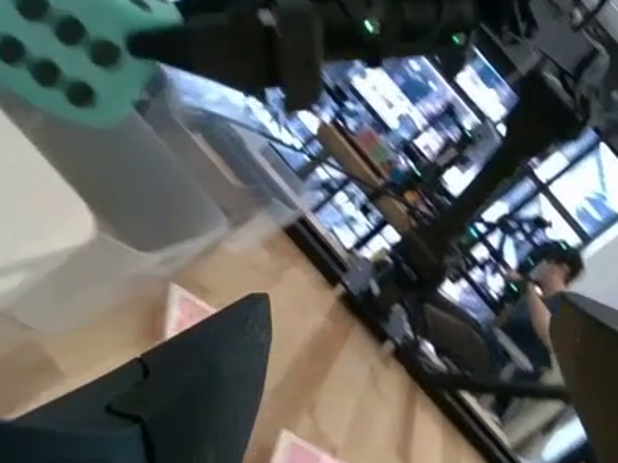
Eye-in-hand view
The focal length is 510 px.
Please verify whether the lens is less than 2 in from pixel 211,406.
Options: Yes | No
No
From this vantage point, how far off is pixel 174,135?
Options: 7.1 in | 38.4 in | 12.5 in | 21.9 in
21.9 in
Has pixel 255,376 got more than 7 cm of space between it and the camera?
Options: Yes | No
Yes
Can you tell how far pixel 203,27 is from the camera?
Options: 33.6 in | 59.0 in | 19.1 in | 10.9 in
10.9 in
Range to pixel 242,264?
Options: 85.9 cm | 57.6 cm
57.6 cm
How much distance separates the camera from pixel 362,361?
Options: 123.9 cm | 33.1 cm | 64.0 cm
64.0 cm
